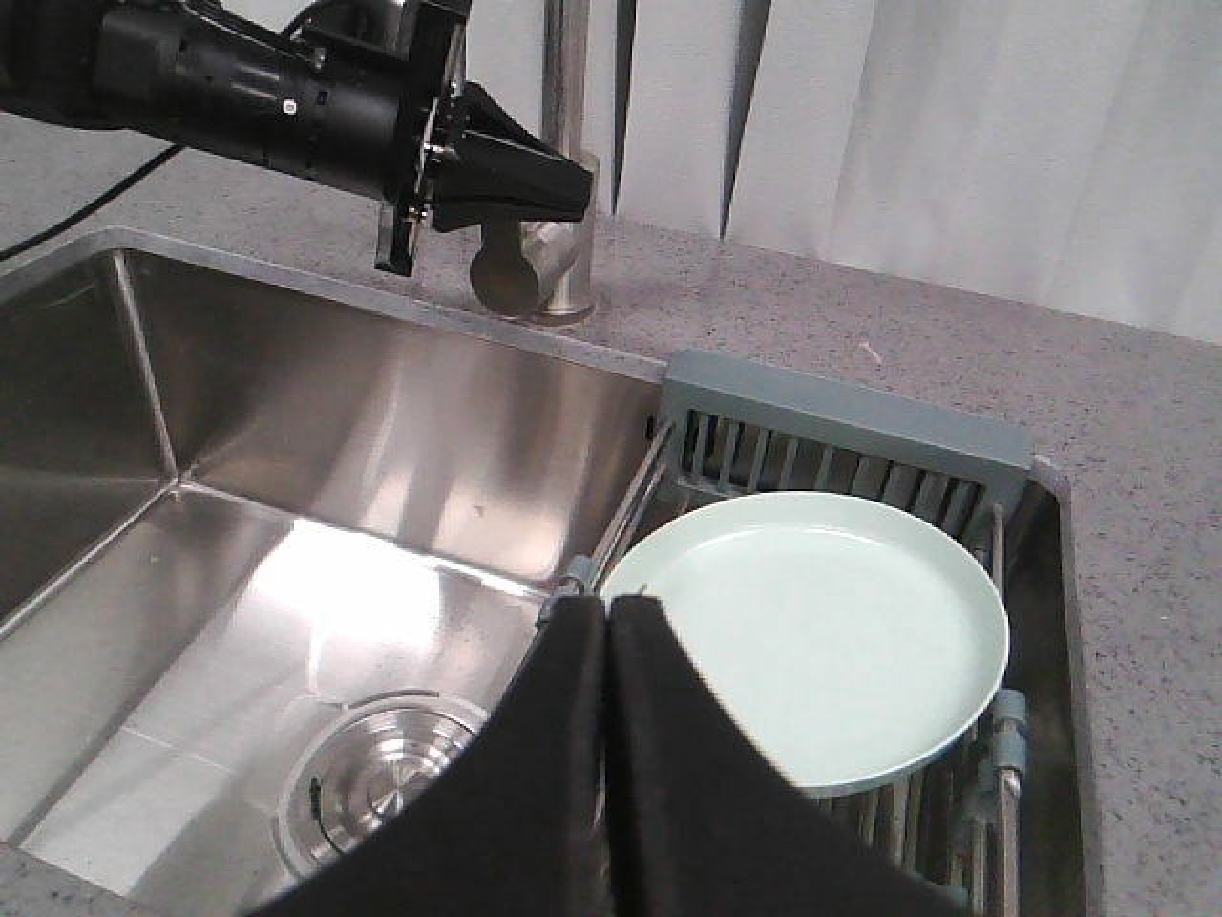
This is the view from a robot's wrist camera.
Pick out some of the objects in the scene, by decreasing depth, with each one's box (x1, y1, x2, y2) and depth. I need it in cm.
stainless steel sink: [0, 233, 1098, 917], 68.0 cm
gray dish rack: [558, 352, 1033, 917], 52.9 cm
metal faucet: [470, 0, 598, 325], 50.2 cm
white plate: [601, 493, 1008, 797], 43.9 cm

